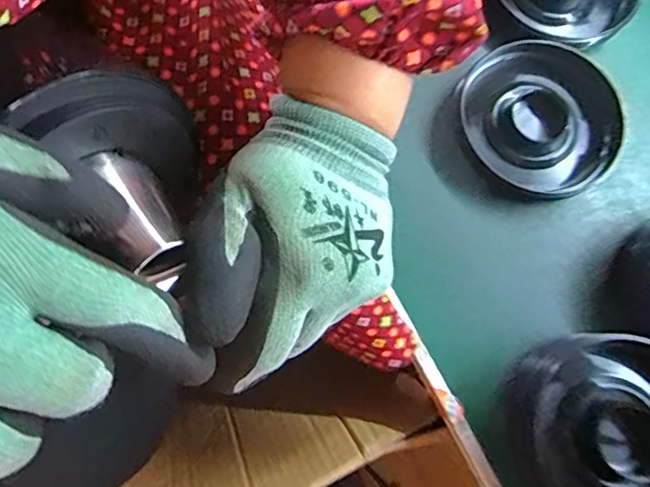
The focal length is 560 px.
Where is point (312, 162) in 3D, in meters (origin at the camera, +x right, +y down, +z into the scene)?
(-0.006, -0.036, 0.237)

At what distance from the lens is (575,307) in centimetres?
43.3

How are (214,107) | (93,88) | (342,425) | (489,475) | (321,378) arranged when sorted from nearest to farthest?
1. (93,88)
2. (214,107)
3. (489,475)
4. (342,425)
5. (321,378)

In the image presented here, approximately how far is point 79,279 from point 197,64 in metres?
0.184

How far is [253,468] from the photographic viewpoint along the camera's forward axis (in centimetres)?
45.8

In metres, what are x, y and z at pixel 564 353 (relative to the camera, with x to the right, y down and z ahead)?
(0.163, 0.072, 0.422)

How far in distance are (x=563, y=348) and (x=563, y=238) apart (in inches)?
3.22

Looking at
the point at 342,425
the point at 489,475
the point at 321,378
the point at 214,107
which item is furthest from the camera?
the point at 321,378

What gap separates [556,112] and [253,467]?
1.196ft

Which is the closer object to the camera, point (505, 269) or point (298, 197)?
point (298, 197)

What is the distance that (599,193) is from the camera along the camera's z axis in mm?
456

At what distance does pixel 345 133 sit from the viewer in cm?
24.7

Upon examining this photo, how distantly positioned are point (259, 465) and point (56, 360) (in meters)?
0.335

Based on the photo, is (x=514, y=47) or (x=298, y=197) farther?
(x=514, y=47)

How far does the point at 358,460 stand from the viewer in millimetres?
437

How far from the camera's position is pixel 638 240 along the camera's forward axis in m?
0.452

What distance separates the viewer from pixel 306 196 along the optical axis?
226mm

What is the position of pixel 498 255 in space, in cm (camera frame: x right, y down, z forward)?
(12.7, 0.6, 44.0)

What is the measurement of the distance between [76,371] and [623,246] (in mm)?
416

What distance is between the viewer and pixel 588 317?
1.400 ft

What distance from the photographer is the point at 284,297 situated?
22.1cm

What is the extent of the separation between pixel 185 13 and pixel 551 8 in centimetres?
31.9
